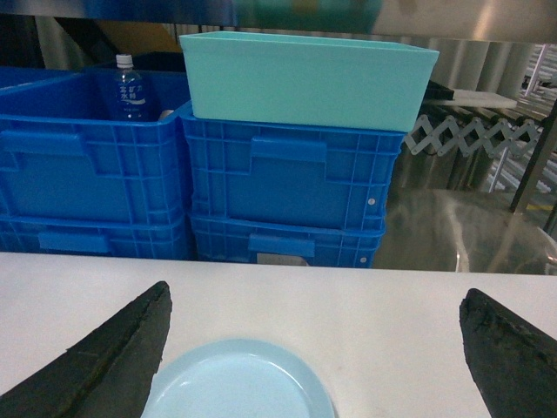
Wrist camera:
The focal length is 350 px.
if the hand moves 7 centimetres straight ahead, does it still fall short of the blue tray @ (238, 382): yes
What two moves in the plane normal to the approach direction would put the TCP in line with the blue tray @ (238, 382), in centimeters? 5.8 to the left / 25.3 down
